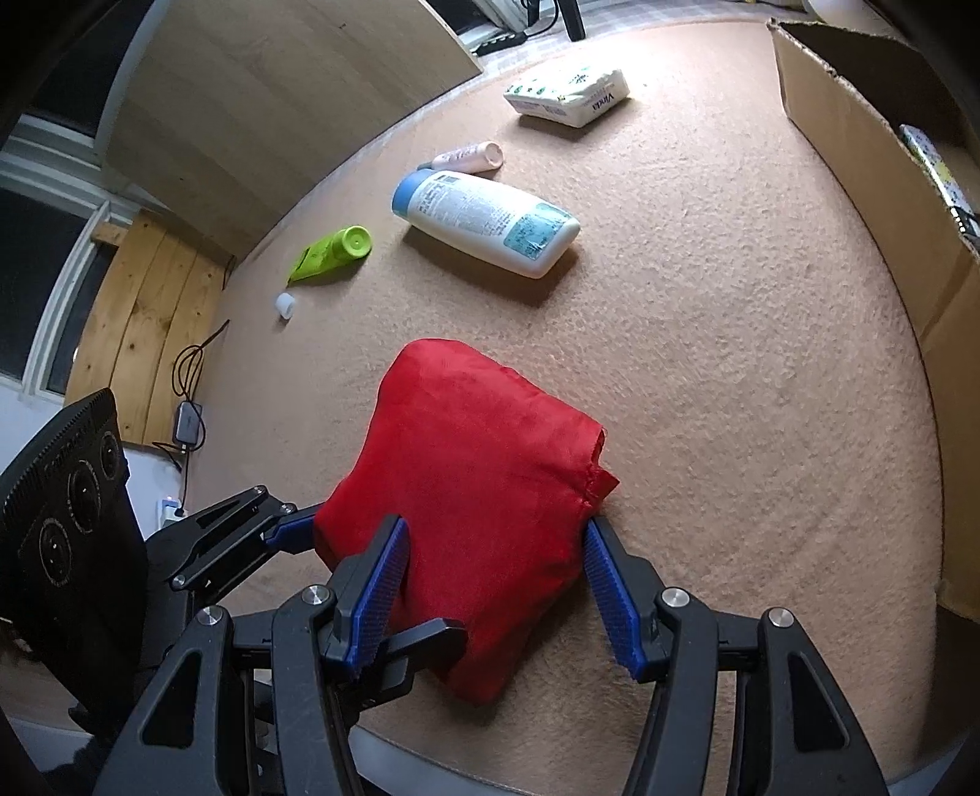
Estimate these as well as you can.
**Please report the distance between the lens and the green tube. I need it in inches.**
~9.9 in

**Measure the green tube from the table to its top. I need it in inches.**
~1.1 in

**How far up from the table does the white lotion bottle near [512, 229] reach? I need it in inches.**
~1.1 in

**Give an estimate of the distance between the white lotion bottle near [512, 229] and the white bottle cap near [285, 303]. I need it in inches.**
~10.5 in

